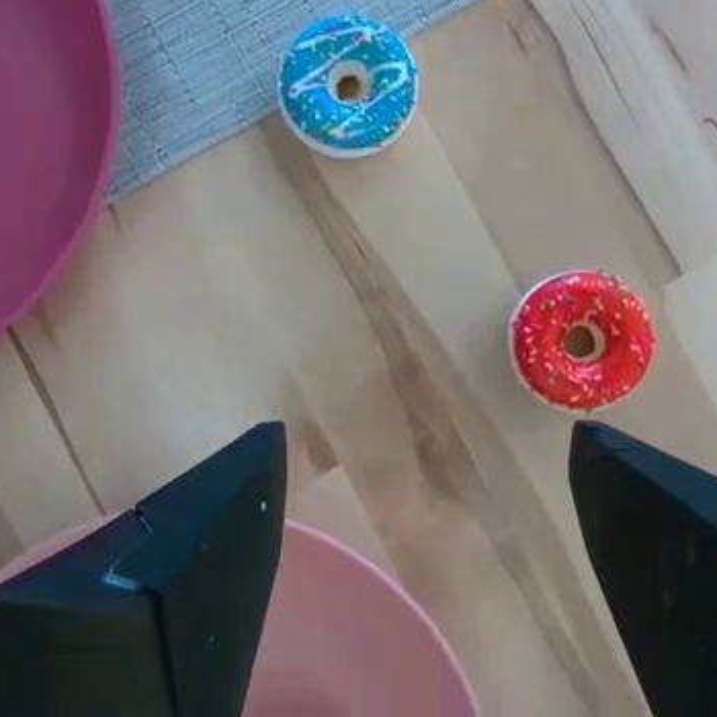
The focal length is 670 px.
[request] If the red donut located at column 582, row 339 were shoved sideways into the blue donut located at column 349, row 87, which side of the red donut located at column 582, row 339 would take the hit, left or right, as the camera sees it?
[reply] left
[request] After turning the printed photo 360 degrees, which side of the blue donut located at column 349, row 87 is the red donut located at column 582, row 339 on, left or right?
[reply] right
